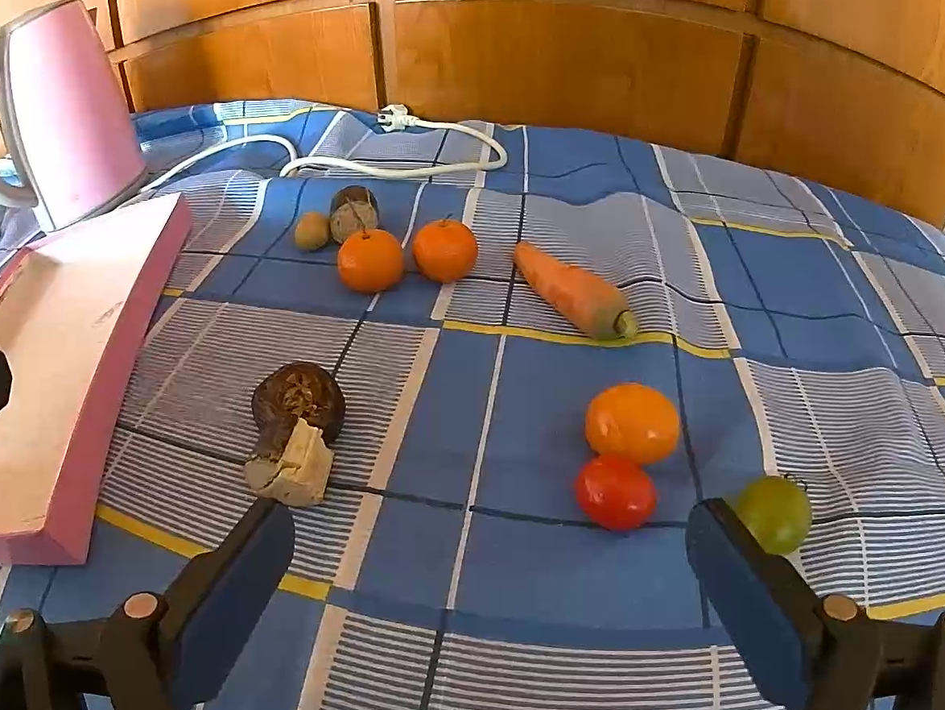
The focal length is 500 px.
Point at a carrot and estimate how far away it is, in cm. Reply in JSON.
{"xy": [577, 292], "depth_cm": 25.5}
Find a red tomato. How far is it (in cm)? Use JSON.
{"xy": [612, 489], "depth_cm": 17.1}
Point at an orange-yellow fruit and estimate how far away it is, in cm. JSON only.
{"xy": [630, 420], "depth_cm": 18.8}
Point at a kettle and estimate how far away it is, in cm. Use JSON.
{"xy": [107, 169], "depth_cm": 35.9}
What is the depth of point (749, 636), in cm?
7.1
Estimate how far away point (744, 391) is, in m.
0.231
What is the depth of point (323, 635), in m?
0.143
